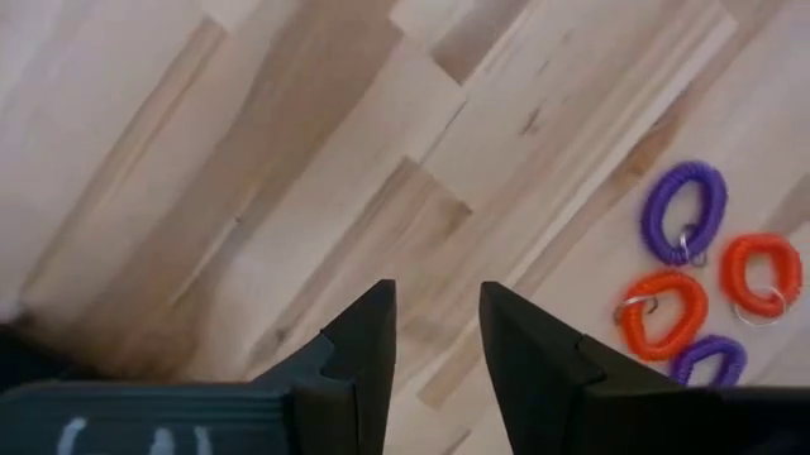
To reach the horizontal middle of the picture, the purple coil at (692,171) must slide left.
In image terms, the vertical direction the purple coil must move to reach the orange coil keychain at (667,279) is down.
